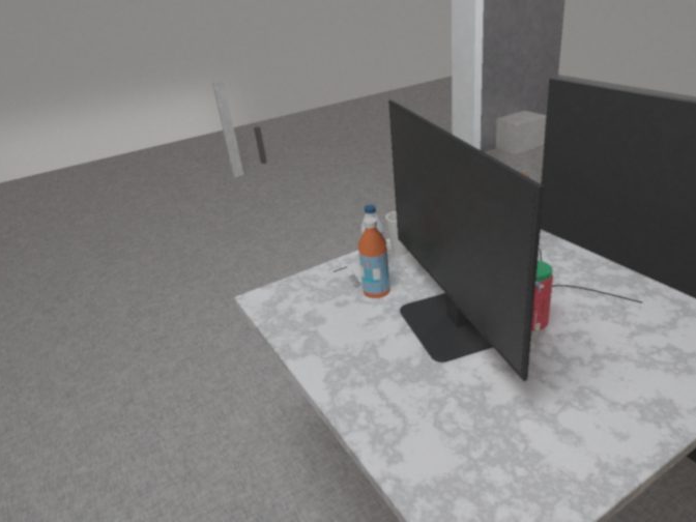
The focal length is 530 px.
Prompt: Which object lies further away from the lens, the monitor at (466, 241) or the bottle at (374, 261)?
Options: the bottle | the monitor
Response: the bottle

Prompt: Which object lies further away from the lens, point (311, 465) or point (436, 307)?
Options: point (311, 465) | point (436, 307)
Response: point (311, 465)

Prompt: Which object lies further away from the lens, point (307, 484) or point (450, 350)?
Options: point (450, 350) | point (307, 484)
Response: point (307, 484)

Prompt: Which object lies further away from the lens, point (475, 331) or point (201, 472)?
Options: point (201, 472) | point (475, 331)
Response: point (201, 472)

